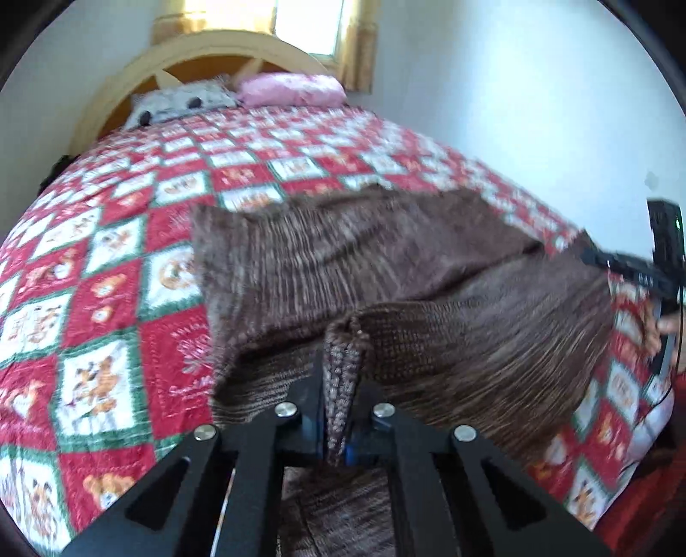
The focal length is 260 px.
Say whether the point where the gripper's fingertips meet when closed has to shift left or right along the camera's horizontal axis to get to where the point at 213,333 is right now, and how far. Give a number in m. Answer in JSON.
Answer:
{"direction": "left", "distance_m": 0.078}

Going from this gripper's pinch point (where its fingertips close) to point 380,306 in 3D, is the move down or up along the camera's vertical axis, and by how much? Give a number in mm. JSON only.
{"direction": "up", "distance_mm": 25}

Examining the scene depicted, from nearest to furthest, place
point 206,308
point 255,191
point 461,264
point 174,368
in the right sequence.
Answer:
1. point 174,368
2. point 206,308
3. point 461,264
4. point 255,191

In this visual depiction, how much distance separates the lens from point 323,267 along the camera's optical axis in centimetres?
22.1

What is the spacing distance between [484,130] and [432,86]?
0.590 metres

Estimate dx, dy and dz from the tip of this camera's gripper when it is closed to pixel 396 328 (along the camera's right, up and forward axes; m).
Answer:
(0.041, 0.011, 0.039)

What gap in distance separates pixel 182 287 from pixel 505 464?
0.775 feet

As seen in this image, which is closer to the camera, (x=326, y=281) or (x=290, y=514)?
(x=290, y=514)

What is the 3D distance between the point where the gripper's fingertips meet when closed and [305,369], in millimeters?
34

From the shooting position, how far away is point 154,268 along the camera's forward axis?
0.685 ft

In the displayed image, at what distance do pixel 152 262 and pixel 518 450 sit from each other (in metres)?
0.339

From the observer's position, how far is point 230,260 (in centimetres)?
20.6

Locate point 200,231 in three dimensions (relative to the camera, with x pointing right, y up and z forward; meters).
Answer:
(-0.127, 0.058, 0.220)

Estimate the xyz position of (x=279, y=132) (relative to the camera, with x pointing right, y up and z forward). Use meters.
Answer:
(-0.151, 0.437, 0.610)

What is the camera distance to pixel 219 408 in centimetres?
12.5

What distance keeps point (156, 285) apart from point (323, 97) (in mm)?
1353

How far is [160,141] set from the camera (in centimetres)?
56.6

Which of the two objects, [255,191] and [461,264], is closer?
[461,264]

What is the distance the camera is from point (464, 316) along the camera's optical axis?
0.198 m

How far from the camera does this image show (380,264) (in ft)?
0.761

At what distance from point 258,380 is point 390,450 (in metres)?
0.101

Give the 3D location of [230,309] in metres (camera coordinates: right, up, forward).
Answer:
(-0.074, -0.013, 0.174)

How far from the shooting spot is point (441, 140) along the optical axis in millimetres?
1634

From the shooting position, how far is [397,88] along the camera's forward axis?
1.657 meters

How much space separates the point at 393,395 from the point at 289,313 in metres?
0.088

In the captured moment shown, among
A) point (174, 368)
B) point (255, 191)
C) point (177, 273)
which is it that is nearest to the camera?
point (174, 368)

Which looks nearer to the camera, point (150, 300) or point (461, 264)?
point (150, 300)
